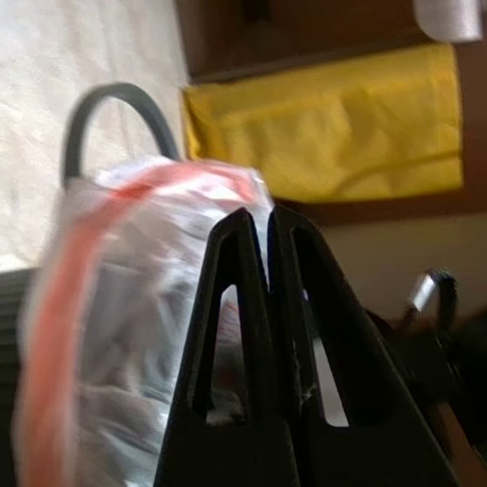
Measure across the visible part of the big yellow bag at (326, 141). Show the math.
True span ≈ 18.7 cm
Opposite edges: (316, 66), (335, 200)
Apparent span = √((335 - 316)² + (200 - 66)²) = 135 px
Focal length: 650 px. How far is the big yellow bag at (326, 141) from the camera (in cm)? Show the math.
Distance from the camera = focal length · true span / apparent span = 650 · 18.7 / 135 = 90.0 cm
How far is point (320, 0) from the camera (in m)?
1.076
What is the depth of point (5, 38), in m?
0.563
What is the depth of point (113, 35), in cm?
72.5
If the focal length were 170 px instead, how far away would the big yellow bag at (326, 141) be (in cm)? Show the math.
Distance from the camera = focal length · true span / apparent span = 170 · 18.7 / 135 = 23.5 cm
